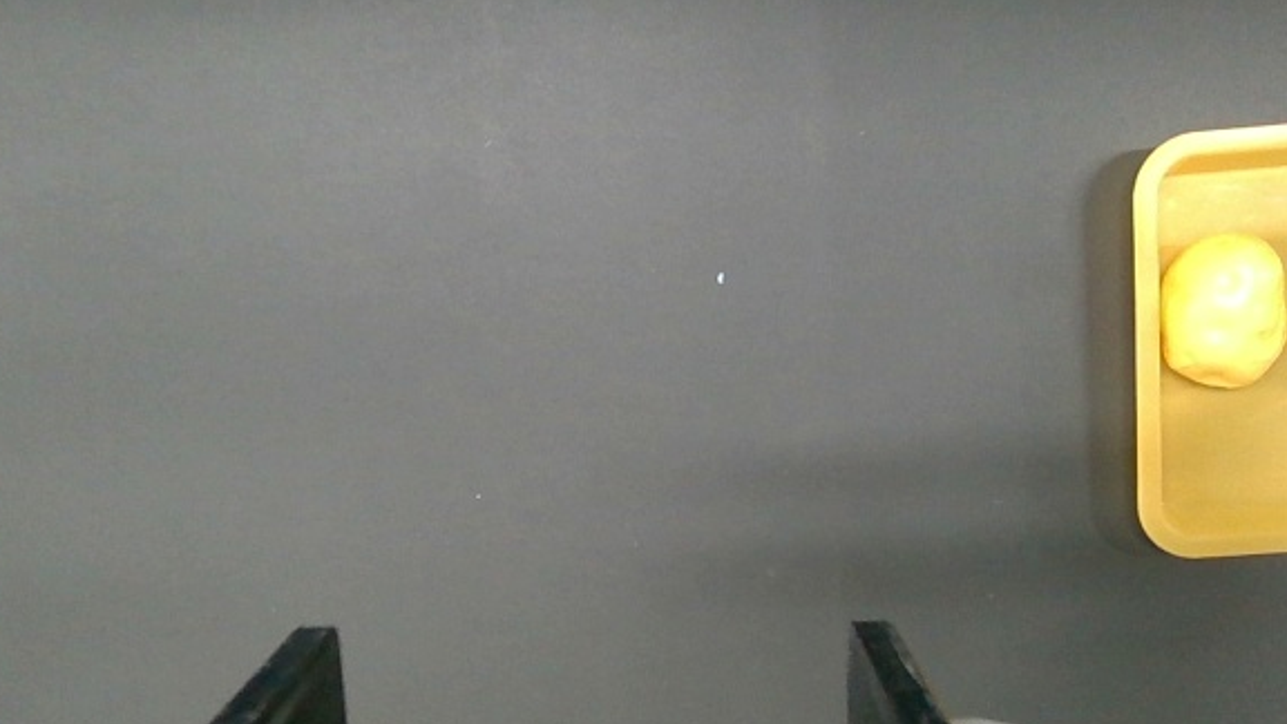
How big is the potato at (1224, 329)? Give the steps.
Physical size ~ 9.0 cm
Edges: (1224, 235), (1224, 387)
Apparent size = 387 - 235 = 152 px
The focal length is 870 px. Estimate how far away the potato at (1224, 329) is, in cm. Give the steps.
Depth = focal length * physical size / apparent size = 870 * 9.0 / 152 = 51.5 cm
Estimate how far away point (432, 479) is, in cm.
57.8
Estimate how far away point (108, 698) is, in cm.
60.6
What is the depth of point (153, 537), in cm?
59.0
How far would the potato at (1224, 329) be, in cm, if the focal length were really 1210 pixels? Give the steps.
Depth = focal length * physical size / apparent size = 1210 * 9.0 / 152 = 71.6 cm
